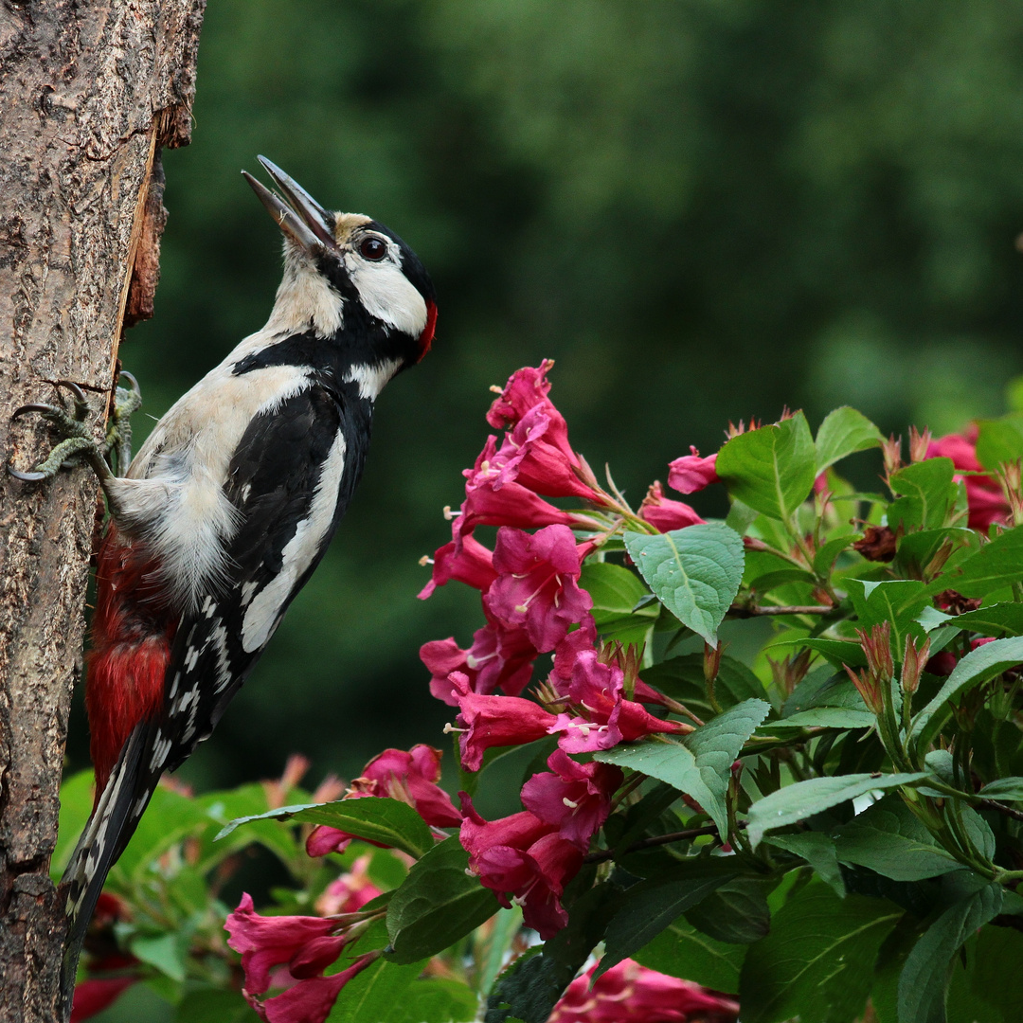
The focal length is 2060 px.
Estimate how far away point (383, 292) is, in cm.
68.6
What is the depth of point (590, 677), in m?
0.407
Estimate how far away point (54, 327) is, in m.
0.484
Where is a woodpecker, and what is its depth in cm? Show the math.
Location: (233, 507)
Endpoints: (62, 985), (368, 218)
Size in the image = sqrt((368 - 62)**2 + (985 - 218)**2) = 826 px
Real size ~ 24.2 cm
Distance from the camera = focal length * real size / size in the image = 2060 * 24.2 / 826 = 60.4 cm
